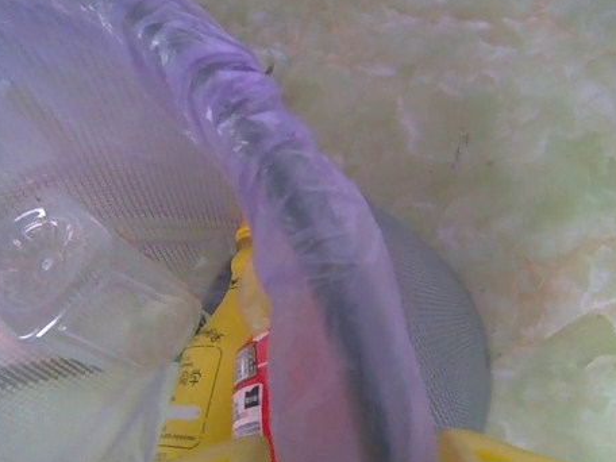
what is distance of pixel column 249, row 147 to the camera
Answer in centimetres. around 9 cm
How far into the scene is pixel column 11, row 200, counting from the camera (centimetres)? around 23 cm
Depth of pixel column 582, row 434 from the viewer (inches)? around 12 in
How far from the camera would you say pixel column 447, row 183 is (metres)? around 0.35 m
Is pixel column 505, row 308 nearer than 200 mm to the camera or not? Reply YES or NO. NO
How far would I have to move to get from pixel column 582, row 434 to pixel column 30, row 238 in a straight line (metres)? around 0.31 m
